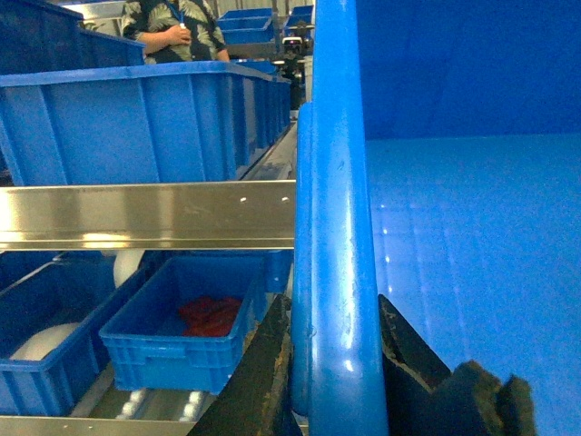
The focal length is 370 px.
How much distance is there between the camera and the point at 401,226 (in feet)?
0.873

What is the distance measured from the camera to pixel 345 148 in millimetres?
103

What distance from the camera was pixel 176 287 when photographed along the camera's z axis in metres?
1.216

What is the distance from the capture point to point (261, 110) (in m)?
0.757

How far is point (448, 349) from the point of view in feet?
0.729

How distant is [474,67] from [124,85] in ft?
1.370

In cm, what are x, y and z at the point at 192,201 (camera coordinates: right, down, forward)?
(-14.7, -3.4, 50.5)

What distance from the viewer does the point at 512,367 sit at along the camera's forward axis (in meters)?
0.214

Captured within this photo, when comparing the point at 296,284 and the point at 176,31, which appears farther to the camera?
the point at 176,31

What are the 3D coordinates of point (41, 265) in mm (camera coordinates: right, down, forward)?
(-855, 131, 1204)

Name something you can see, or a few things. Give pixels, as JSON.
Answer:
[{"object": "steel shelf rail", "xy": [145, 213]}]

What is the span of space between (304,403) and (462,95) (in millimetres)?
250

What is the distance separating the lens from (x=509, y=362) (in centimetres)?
21.5

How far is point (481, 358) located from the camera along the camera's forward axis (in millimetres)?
220

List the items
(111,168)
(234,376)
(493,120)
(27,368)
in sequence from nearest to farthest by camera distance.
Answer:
(234,376), (493,120), (111,168), (27,368)

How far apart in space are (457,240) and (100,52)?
105.3 cm

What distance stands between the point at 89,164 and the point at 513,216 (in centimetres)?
52.9

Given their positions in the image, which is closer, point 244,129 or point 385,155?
point 385,155
